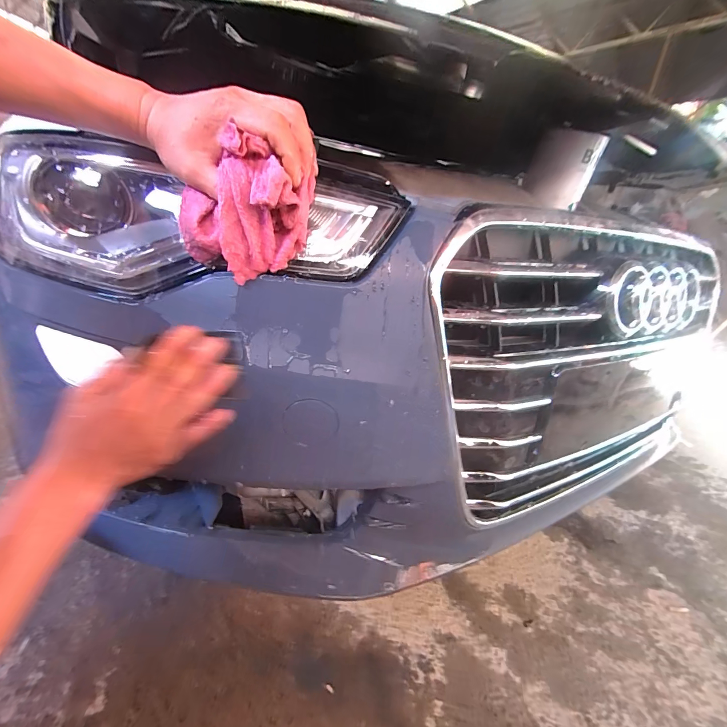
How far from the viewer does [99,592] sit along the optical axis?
0.657 metres

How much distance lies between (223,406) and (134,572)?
627 mm

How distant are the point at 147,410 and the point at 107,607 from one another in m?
0.596

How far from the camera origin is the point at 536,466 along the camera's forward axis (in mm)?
490

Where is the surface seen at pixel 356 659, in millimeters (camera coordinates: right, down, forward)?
(-11, 515, 585)

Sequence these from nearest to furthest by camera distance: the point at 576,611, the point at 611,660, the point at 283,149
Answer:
1. the point at 283,149
2. the point at 611,660
3. the point at 576,611

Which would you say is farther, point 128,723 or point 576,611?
point 576,611

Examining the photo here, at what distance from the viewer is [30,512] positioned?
11.14 inches

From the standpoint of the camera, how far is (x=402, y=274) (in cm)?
33.9

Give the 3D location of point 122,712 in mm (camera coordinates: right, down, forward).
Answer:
(-360, 521, 502)

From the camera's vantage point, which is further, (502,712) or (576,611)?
(576,611)

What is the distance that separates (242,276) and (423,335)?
189mm

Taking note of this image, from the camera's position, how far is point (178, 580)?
68.0cm

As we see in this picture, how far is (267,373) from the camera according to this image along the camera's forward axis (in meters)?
0.337

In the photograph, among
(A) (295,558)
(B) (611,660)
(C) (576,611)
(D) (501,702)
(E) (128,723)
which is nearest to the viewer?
(A) (295,558)

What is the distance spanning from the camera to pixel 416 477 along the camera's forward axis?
396mm

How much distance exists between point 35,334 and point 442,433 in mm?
476

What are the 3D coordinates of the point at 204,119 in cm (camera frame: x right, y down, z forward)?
(-13.1, -20.2, 27.9)

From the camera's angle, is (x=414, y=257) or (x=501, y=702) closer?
(x=414, y=257)

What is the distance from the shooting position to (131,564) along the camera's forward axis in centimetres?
70.9

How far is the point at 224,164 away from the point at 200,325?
14.5 cm

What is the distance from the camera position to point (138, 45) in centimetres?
48.1

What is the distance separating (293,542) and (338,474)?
16.1 cm
